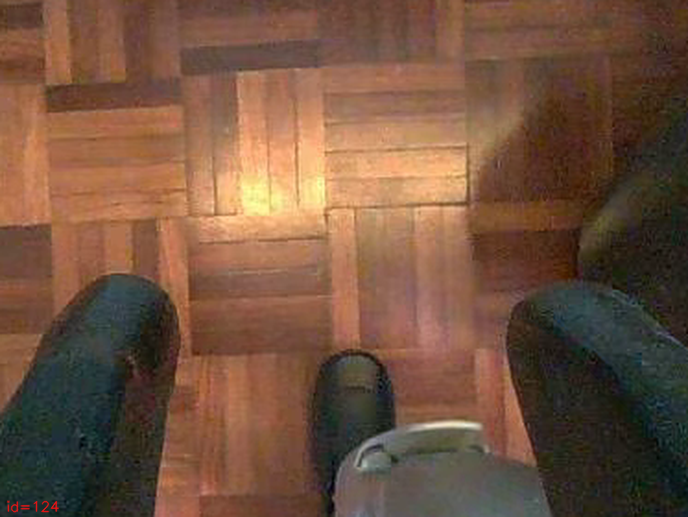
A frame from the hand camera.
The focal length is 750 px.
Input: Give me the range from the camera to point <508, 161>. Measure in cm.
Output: About 67.0 cm.
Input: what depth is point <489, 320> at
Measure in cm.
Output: About 66.9 cm.
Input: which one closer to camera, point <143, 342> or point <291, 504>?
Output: Point <143, 342>.
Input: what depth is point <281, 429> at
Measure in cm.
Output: About 65.9 cm.
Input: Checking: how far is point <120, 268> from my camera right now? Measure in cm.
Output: About 65.5 cm.
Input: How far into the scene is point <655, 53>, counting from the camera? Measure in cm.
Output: About 66.9 cm.
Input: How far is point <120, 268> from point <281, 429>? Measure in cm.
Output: About 20.2 cm.
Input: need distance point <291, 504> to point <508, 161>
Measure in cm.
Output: About 35.8 cm.
